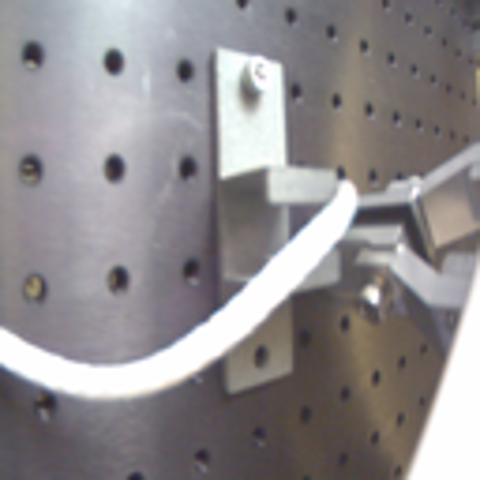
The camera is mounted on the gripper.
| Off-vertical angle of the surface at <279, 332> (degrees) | 89 |
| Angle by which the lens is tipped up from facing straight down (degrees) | 35 |
